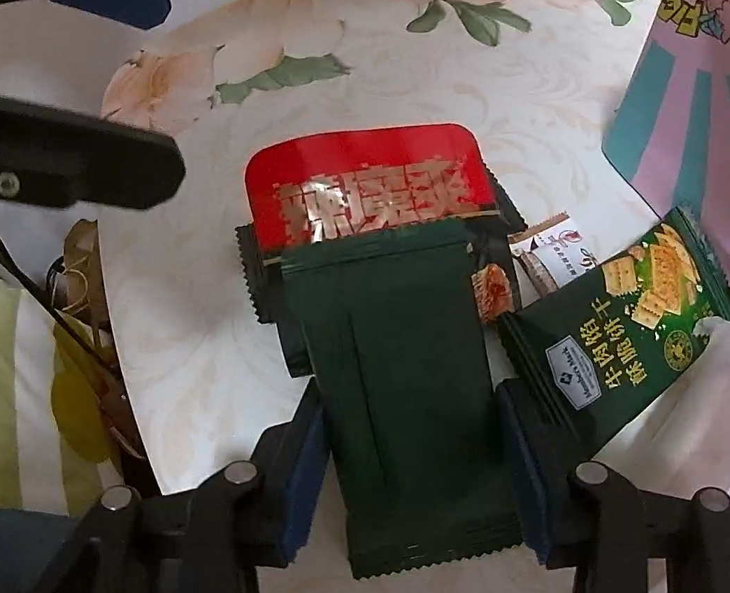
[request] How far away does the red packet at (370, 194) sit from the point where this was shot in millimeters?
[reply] Roughly 121 mm from the viewpoint.
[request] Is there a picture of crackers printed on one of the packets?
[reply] Yes
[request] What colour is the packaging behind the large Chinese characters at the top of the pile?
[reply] Red
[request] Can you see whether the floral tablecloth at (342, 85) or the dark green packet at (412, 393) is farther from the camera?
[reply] It's the floral tablecloth.
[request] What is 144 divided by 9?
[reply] 16
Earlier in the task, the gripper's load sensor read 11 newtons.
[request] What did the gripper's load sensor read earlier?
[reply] 11 newtons
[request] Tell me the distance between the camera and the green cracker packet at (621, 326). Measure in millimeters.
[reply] Approximately 112 mm.
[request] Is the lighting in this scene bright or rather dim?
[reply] Rather dim
